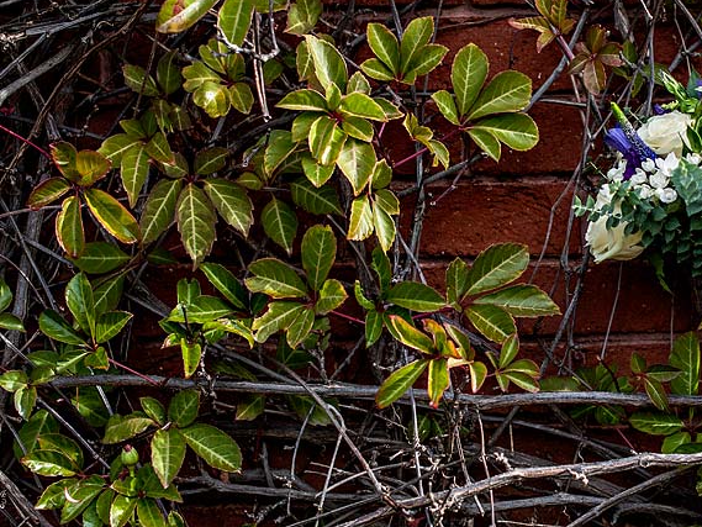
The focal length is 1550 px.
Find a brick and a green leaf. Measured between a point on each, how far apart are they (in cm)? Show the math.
Brick: at (655, 353), depth ≈ 151.2 cm
Green leaf: at (521, 301), depth ≈ 140.1 cm
Gap across the image ≈ 14.0 cm
Depth gap = 151.2 - 140.1 = 11.1 cm
Distance = √(gap across the image² + depth gap²) = √(14.0² + 11.1²) = 17.9 cm
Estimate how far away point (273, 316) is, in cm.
137.8
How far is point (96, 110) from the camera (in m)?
1.496
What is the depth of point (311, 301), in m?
1.401
